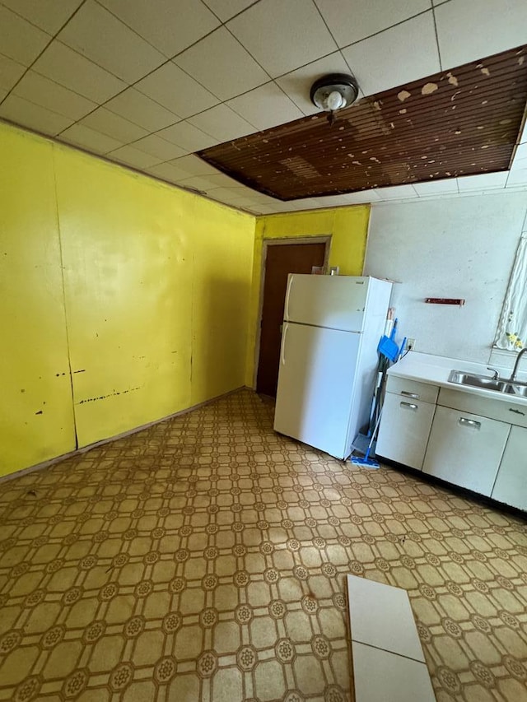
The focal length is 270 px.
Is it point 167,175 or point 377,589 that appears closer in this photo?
point 377,589

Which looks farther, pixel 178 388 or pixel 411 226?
pixel 178 388

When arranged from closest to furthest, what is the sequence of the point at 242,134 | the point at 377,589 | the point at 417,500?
1. the point at 377,589
2. the point at 242,134
3. the point at 417,500

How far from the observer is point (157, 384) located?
2.83 metres

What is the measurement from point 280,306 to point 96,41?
269 cm

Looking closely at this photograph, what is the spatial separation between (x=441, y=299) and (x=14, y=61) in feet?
10.1

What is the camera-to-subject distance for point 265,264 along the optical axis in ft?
11.9

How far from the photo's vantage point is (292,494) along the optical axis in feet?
6.75

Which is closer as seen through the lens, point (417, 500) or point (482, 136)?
point (482, 136)

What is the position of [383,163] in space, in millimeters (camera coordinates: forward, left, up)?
(1954, -859, 1345)

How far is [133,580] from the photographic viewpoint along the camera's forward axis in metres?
1.38

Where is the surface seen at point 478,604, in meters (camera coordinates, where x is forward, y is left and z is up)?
(1.39, -1.09, -1.29)

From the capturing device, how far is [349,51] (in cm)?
105

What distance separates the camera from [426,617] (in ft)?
4.31

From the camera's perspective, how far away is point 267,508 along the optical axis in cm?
190

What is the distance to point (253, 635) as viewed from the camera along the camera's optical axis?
119 centimetres

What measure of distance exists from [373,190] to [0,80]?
2498 mm

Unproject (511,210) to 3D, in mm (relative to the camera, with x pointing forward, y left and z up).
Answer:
(2139, -1947, 1104)

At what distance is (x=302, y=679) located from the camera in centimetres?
107

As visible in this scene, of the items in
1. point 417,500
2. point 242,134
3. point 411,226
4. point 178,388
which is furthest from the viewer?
point 178,388

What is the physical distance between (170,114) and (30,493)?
2.56 metres

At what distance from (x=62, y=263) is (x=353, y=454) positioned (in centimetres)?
292

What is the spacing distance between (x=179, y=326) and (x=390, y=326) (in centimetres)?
217
